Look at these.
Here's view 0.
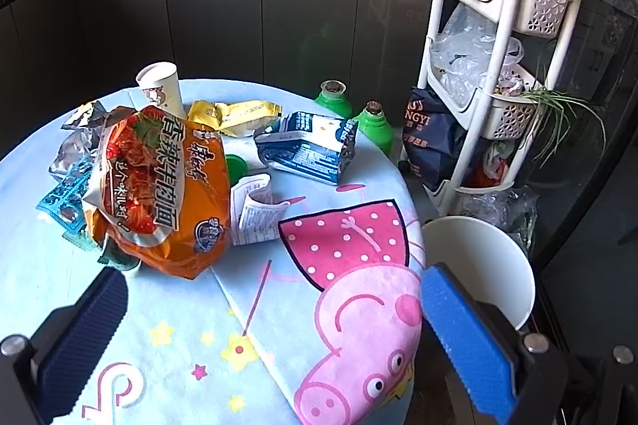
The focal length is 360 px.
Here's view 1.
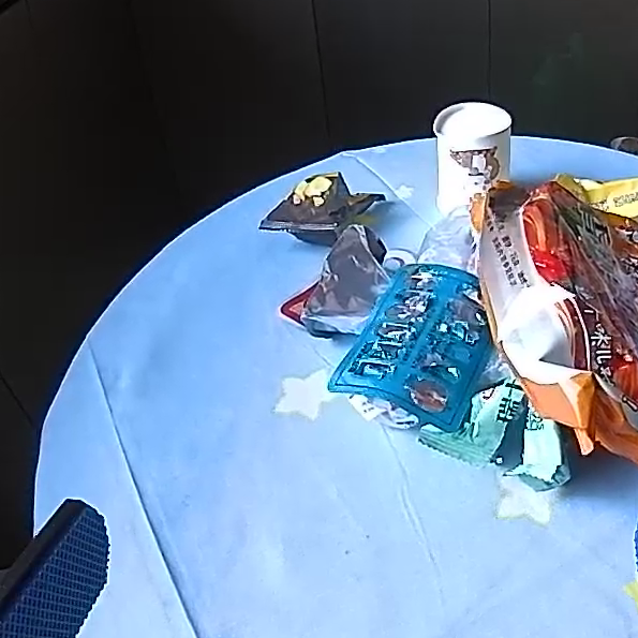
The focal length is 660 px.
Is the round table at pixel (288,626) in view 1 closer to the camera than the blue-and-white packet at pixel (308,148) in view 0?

yes

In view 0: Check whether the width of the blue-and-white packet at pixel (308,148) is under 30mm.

no

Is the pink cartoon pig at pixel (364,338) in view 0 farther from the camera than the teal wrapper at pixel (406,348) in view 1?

no

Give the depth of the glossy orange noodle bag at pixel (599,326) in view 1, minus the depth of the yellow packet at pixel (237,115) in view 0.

-180mm

